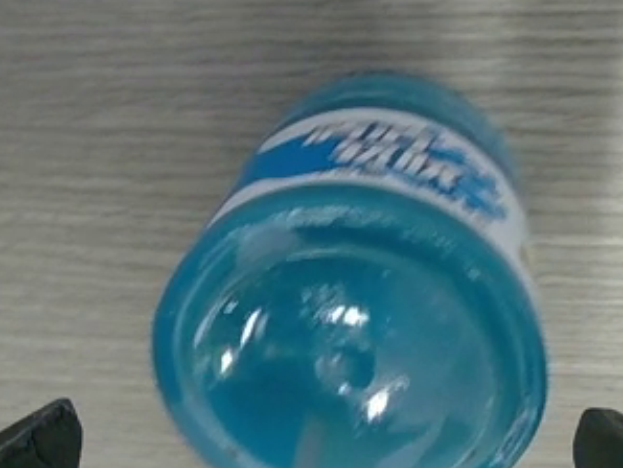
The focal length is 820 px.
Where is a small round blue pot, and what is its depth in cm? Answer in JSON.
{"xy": [350, 301], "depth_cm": 12.5}
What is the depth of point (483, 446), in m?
0.14
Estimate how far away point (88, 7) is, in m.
0.18
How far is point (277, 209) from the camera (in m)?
0.12
